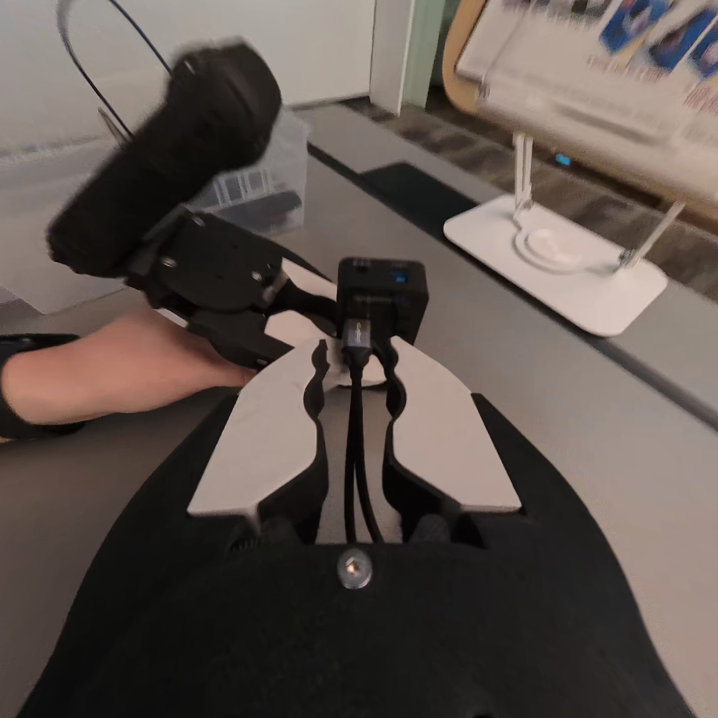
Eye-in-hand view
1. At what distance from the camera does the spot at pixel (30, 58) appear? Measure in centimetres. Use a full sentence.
In camera coordinates, the spot at pixel (30, 58) has a depth of 162.3 centimetres.
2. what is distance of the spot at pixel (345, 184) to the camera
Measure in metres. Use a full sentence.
The depth of the spot at pixel (345, 184) is 0.431 metres.
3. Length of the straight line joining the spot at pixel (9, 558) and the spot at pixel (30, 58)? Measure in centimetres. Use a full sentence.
In the real scene, the spot at pixel (9, 558) and the spot at pixel (30, 58) are separated by 275.5 centimetres, point to point.
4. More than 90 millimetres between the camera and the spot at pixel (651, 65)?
Yes.
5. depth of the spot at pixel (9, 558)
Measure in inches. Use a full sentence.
From the viewpoint of this photo, the spot at pixel (9, 558) is 6.6 inches away.
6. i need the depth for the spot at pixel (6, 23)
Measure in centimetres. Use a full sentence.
The spot at pixel (6, 23) sits 151.6 centimetres from the camera.
